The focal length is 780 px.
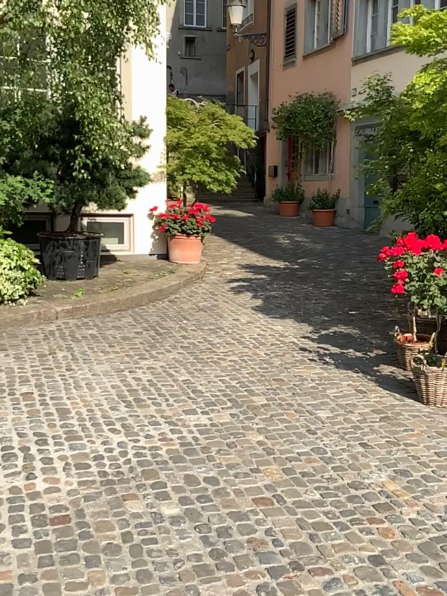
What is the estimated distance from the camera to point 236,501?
3516 millimetres

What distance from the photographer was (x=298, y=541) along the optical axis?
3.15 meters

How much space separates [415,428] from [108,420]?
182 cm

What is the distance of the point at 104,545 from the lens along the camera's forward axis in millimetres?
3078

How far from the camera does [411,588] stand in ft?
9.23

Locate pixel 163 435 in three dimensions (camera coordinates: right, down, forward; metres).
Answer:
(-0.33, 0.77, 4.34)

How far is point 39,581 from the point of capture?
2808 mm

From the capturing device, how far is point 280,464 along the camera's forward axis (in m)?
3.96

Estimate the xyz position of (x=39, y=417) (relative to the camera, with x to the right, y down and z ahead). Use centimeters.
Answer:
(-106, 70, 458)

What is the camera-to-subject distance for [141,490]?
11.8 feet

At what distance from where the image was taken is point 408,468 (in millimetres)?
3945

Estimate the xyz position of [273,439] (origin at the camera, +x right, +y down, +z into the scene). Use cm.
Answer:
(28, 79, 434)

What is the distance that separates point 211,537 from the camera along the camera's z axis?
3162mm
